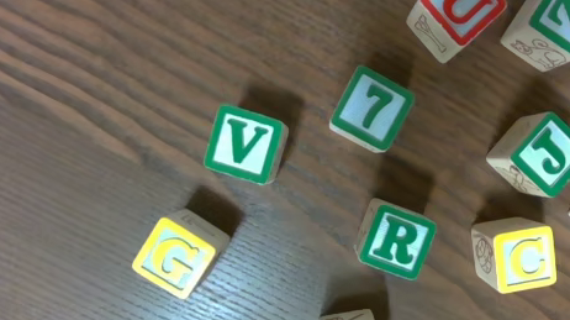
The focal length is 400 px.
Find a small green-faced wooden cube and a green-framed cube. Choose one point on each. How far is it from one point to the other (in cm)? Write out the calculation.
Small green-faced wooden cube: pixel (539, 155), depth: about 18.7 cm
Green-framed cube: pixel (375, 105), depth: about 18.1 cm
Offset in the image plane: about 8.1 cm
Depth offset = 18.7 - 18.1 = 0.6 cm
Total distance = sqrt(offset in the image plane^2 + depth offset^2) = sqrt(8.1^2 + 0.6^2) = 8.1 cm
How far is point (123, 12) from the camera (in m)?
0.200
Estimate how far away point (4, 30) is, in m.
0.198
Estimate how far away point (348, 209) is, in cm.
21.7
